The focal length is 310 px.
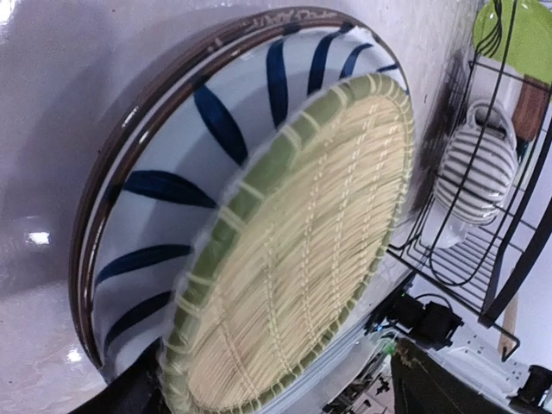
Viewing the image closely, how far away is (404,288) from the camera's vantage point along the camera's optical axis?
590mm

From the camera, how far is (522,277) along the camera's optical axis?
205mm

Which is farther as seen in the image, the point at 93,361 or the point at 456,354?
the point at 456,354

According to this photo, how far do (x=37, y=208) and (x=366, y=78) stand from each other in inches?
4.29

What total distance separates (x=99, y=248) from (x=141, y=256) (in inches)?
0.60

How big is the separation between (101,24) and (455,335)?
0.633m

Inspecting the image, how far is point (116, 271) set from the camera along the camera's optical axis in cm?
7.3

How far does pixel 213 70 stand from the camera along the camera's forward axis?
6.6cm

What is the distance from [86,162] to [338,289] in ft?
0.524

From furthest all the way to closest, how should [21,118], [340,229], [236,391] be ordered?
[340,229] > [236,391] > [21,118]

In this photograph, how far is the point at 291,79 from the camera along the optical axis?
0.308 feet

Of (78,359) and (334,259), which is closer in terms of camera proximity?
(78,359)

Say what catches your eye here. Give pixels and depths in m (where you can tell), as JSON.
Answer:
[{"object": "striped plate", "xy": [172, 185], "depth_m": 0.077}, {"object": "rack", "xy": [517, 216]}]

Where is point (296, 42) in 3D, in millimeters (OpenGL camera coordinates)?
(6, 50, -83)

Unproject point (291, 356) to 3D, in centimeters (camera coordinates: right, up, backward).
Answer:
(0.8, -8.6, -16.2)

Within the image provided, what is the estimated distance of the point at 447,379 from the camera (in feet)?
0.207

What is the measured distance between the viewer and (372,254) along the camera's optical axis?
201mm

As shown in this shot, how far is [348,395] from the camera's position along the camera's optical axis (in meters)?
3.203
